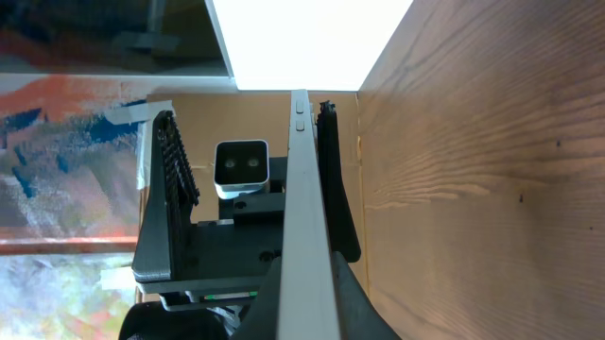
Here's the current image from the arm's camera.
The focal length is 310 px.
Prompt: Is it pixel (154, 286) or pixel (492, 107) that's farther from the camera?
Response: pixel (492, 107)

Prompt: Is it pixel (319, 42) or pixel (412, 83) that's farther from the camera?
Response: pixel (319, 42)

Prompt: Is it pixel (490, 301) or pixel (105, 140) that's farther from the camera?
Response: pixel (105, 140)

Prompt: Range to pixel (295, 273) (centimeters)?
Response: 7.3 centimetres

